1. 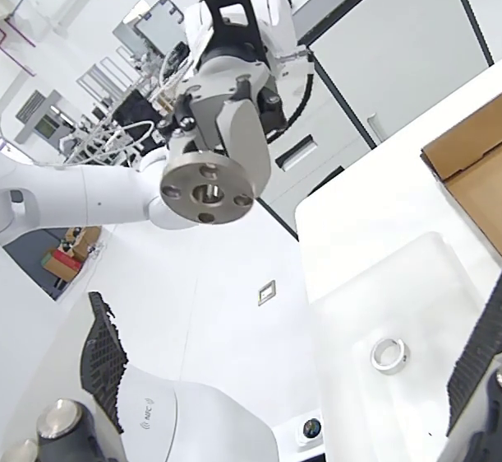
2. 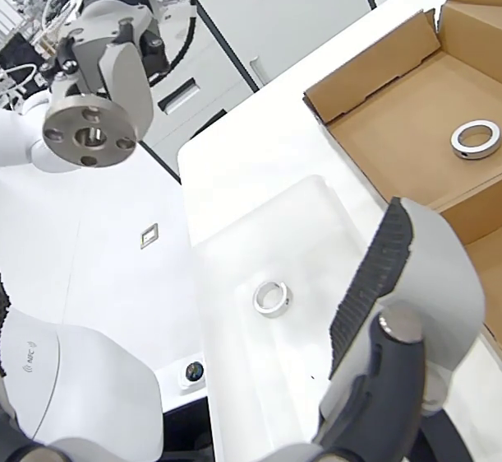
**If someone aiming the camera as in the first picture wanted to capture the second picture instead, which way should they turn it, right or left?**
right

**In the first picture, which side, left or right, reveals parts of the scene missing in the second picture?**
left

